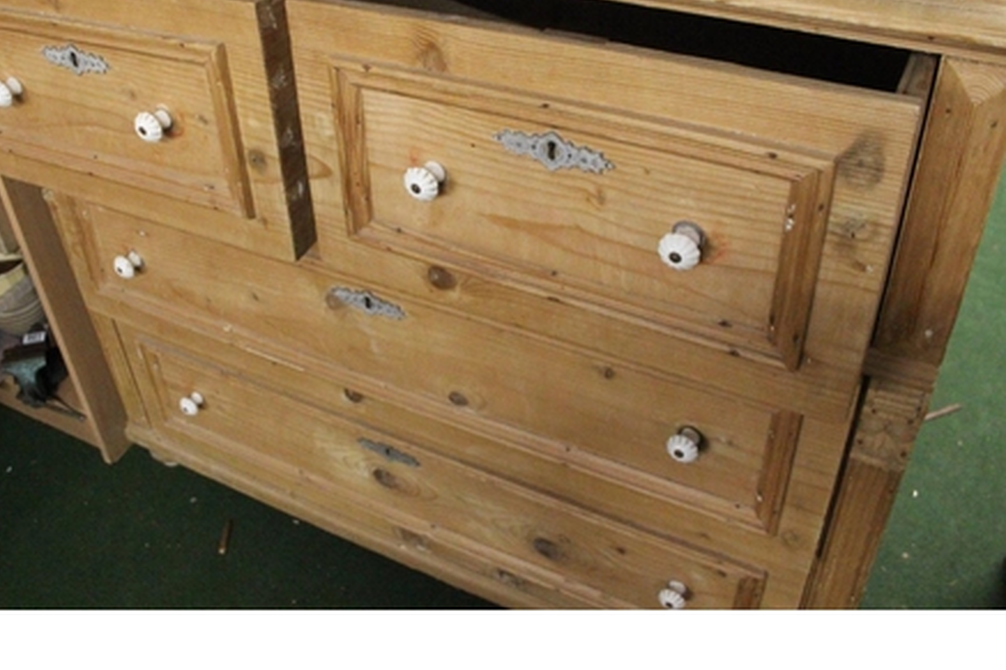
Distance of the open drawer seen at (x=606, y=157) from camera < 2 feet? Reply YES or NO.
=> NO
Please report the distance between the lens and the spot at (x=150, y=535).
=> ~6.0 feet
Which is closer to the camera if you compare the decorative metal keyhole plate seen at (x=553, y=150) and the deep drawer seen at (x=477, y=378)?
=> the decorative metal keyhole plate
I want to know how far the spot at (x=802, y=466) is from the camera.
=> ~4.2 feet
The spot at (x=671, y=399) is how far from the camera?
=> ~4.3 feet
The spot at (x=818, y=390): less than 2 feet from camera? Reply YES or NO.
=> NO
